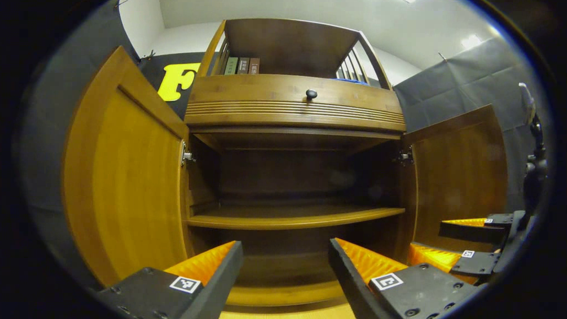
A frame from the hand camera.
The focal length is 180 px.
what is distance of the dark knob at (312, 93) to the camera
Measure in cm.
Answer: roughly 36.7 cm
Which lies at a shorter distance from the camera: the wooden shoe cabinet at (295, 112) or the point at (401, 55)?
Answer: the wooden shoe cabinet at (295, 112)
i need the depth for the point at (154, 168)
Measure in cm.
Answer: roughly 20.5 cm
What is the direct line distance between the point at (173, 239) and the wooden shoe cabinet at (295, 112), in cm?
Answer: roughly 38.1 cm
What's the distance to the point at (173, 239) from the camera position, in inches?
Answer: roughly 9.3 in
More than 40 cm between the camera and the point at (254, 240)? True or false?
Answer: true
